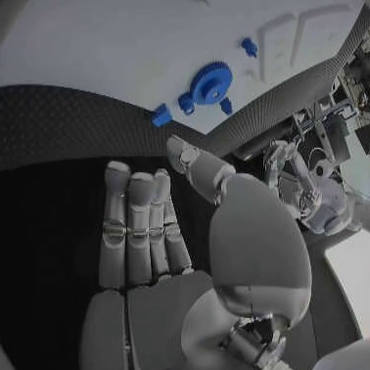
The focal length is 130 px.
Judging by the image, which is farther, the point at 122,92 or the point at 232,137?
the point at 232,137

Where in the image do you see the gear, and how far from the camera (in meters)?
(212,84), 0.149 meters

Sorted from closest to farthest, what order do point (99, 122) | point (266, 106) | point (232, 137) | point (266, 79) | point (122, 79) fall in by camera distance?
point (122, 79), point (99, 122), point (266, 79), point (266, 106), point (232, 137)

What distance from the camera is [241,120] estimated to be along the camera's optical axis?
1.200 feet

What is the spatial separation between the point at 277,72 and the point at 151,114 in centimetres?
23.6

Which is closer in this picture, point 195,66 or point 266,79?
point 195,66

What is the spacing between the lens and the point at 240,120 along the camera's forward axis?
36.3 cm

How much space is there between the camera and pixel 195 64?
132mm

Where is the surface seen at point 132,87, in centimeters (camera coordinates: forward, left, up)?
(12.7, 5.8, 8.6)

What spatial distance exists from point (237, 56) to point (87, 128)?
0.21m

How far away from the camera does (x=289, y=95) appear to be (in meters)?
0.29

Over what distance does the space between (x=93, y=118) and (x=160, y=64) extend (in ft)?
0.31

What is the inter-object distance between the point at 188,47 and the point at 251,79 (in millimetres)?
143

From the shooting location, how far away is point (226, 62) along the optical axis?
14.4 centimetres

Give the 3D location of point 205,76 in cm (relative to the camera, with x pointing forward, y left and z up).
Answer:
(14.1, -2.4, 10.6)

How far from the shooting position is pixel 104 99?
123 millimetres

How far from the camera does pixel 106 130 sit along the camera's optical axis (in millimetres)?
166

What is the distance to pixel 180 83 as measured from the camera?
15.3cm
